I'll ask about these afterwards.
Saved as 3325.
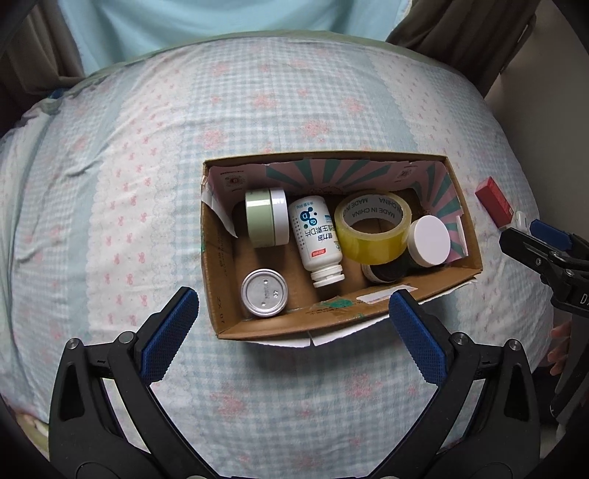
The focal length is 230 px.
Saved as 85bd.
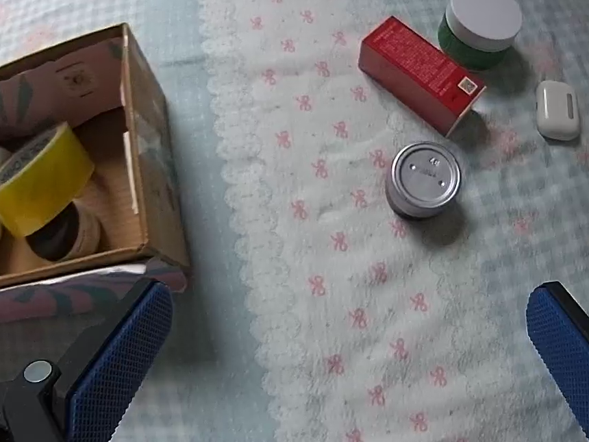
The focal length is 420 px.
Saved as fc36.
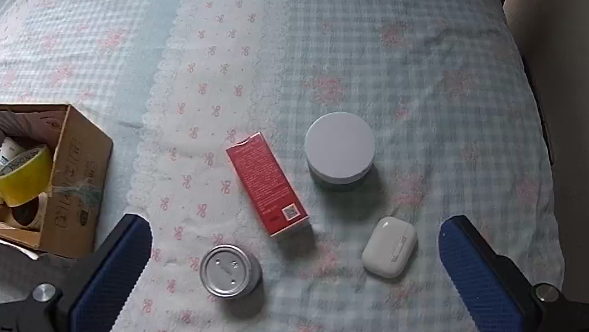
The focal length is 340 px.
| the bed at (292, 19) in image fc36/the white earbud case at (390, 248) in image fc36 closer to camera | white earbud case |
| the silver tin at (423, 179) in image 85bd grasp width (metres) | 0.056 |
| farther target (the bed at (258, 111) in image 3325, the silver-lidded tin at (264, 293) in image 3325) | bed |
